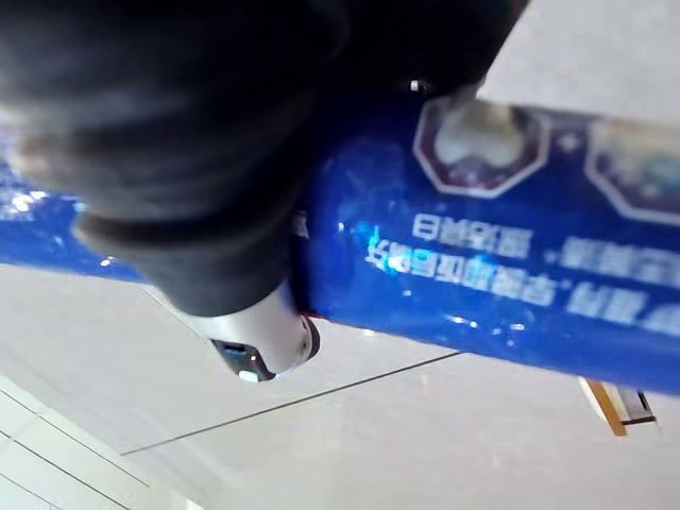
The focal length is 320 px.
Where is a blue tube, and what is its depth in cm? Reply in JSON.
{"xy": [537, 259], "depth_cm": 6.2}
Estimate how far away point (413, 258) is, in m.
0.069
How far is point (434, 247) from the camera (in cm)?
6.7
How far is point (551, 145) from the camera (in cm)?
6.2
